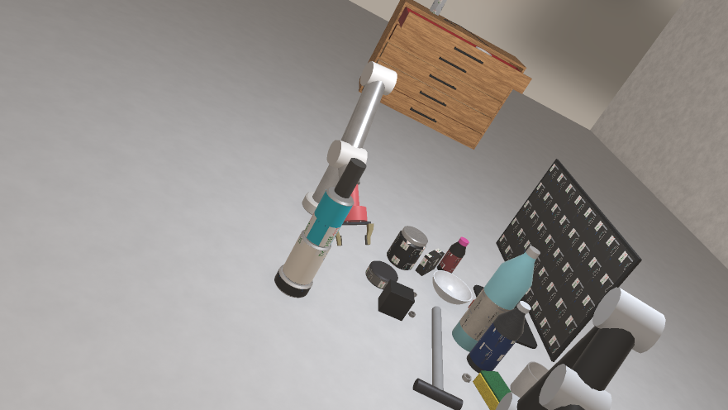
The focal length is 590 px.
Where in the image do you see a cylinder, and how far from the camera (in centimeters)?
[349, 178], 121.8 centimeters

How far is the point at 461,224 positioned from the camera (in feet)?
7.168

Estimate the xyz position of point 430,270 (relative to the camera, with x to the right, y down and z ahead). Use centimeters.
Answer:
(19.7, 19.6, 174.1)

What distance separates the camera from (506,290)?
1.407 meters

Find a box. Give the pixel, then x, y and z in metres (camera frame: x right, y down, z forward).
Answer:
(430, 262), at (0.190, 0.165, 1.680)

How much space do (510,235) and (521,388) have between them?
585 mm

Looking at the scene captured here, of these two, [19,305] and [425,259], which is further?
[425,259]

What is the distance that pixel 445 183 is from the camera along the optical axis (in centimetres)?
248.0

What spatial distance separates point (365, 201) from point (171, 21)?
4.175 ft

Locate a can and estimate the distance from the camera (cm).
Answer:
(380, 274), 152.8 cm

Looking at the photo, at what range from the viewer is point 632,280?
2607 millimetres

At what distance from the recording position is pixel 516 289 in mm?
1401

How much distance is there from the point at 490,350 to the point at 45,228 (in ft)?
3.302

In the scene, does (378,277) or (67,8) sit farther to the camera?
(67,8)

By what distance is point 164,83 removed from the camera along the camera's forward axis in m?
1.958

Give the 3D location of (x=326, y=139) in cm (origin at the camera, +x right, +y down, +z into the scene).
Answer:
(-14.3, -25.2, 224.7)

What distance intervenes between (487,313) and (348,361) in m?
0.399

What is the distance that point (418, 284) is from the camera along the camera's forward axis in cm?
165.1

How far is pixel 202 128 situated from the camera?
181.3 centimetres

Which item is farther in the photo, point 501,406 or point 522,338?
point 522,338
